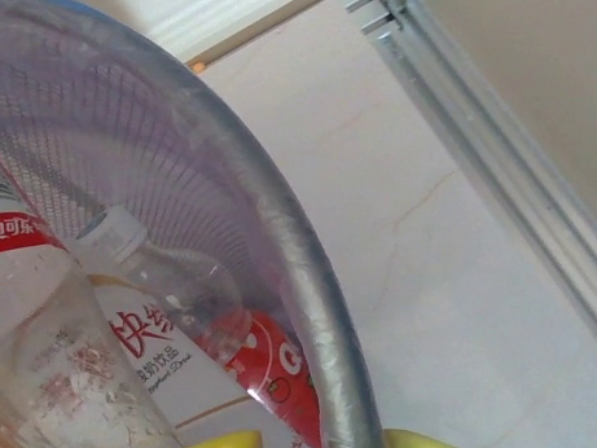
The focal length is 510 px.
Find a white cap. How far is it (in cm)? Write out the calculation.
Pixel: (114, 232)
Endpoints: (100, 249), (132, 217)
Size in pixels = √((132 - 100)² + (249 - 217)²) = 45 px
True size ≈ 1.6 cm
Distance from the camera = focal length × true size / size in pixels = 510 × 1.6 / 45 = 18.1 cm
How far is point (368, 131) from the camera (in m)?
0.405
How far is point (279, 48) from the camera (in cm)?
44.3
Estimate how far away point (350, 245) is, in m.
0.382
